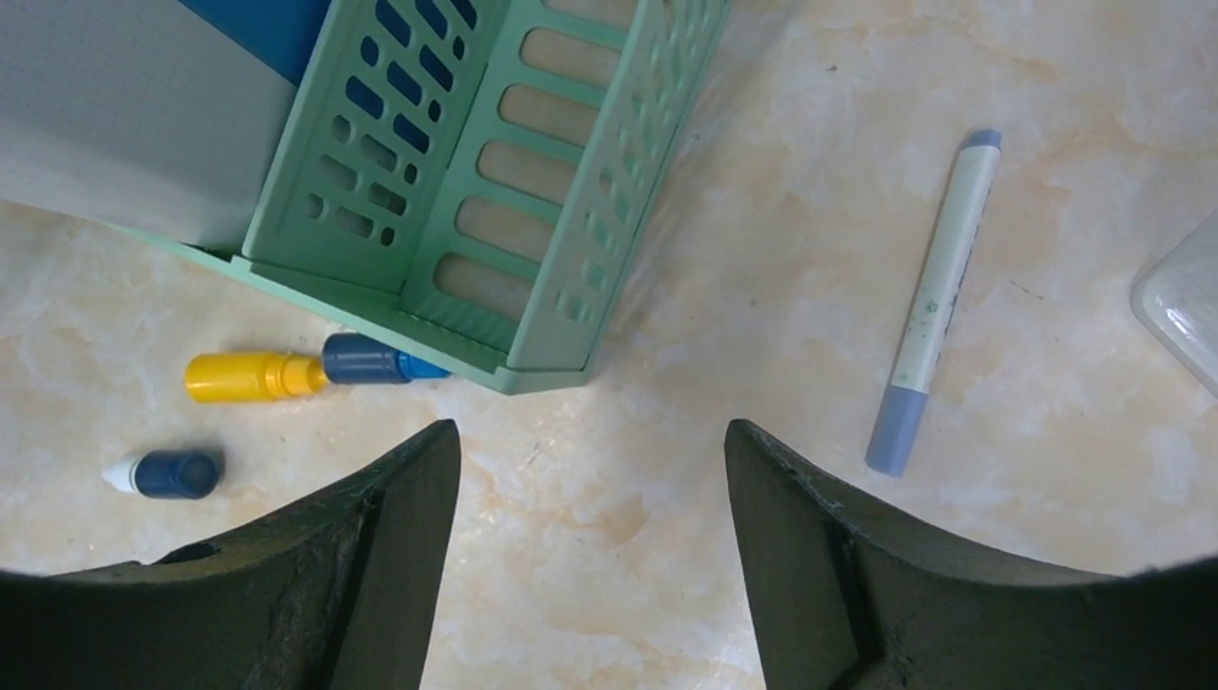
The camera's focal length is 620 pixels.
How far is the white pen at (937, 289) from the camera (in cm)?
21.4
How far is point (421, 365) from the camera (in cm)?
23.2
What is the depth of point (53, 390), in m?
0.28
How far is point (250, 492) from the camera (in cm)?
26.1
